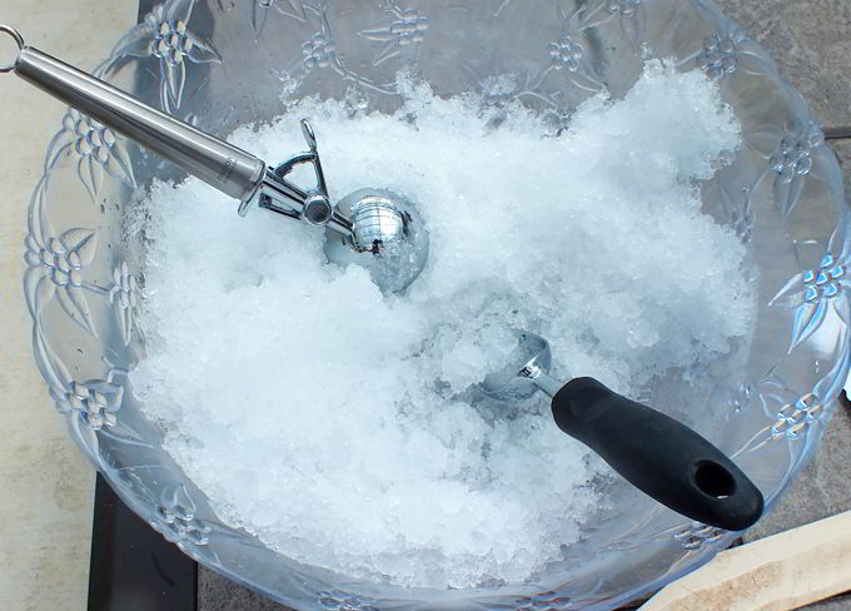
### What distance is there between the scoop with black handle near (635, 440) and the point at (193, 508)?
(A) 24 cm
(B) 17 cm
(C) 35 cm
A

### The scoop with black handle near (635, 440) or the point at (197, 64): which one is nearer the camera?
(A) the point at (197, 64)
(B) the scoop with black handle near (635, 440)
B

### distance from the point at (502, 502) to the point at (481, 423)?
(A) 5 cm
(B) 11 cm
A

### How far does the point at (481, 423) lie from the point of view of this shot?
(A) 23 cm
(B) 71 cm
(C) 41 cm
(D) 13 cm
B

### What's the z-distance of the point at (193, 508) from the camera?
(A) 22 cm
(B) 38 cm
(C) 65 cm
C

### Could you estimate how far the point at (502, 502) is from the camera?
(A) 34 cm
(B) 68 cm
B

